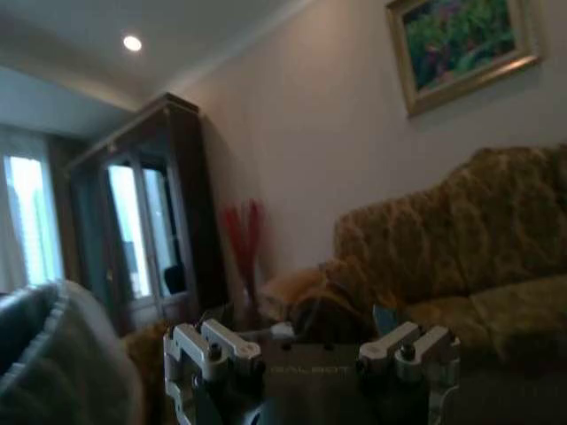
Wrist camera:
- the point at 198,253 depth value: 2.42 m.
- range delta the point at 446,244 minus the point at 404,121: -0.38 m.
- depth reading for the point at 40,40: 2.33 m.
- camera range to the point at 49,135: 3.16 m.
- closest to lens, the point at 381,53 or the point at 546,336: The point at 546,336.
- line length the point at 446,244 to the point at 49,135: 3.94 m.
